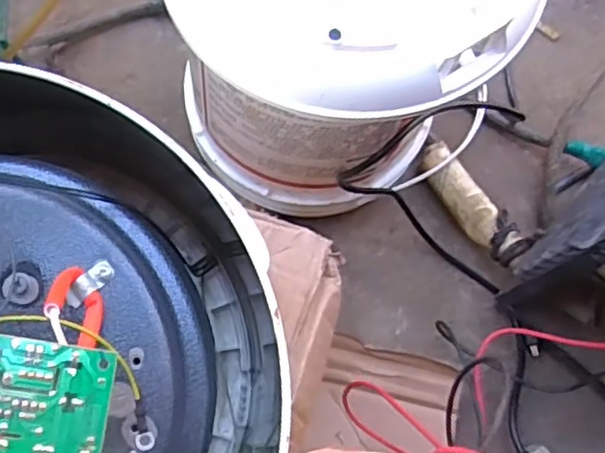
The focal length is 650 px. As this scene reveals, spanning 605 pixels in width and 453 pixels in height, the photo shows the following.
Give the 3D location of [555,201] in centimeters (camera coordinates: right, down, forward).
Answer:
(25.9, -2.7, 71.6)

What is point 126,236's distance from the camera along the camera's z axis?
0.955 feet

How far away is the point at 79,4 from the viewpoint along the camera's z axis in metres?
0.712

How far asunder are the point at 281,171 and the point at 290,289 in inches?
5.26

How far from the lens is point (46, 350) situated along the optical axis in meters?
0.189

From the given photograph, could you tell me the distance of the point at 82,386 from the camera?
0.623ft

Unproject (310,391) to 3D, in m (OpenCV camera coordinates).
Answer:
(0.004, 0.120, 0.488)

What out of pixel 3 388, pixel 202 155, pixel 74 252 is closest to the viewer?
pixel 3 388

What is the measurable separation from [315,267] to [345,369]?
0.177 metres

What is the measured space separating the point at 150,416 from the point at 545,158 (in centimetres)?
59.1

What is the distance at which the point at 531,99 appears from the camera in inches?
31.12

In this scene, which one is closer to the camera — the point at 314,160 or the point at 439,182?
the point at 314,160

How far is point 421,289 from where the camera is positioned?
69.4 centimetres

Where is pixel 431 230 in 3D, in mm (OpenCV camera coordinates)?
(132, 3, 709)

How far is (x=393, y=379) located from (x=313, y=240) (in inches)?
7.85

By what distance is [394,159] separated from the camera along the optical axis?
654 mm

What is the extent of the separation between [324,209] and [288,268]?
0.560 feet

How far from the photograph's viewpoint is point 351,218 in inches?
27.95

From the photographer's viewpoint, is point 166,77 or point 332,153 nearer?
point 332,153

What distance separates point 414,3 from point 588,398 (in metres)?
0.443

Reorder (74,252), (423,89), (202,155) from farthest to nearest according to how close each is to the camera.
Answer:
(202,155) → (423,89) → (74,252)

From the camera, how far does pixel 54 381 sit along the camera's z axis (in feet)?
0.615

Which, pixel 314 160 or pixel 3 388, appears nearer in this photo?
pixel 3 388
